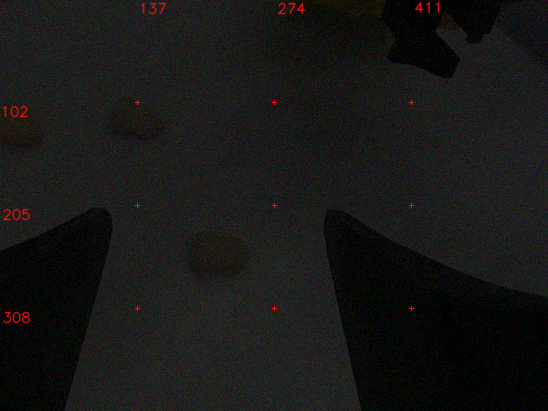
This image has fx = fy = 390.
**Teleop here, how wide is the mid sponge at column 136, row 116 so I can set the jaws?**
Roughly 3.2 cm.

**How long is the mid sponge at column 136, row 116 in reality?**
Roughly 5.6 cm.

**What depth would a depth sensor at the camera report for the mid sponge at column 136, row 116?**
Roughly 42.0 cm.

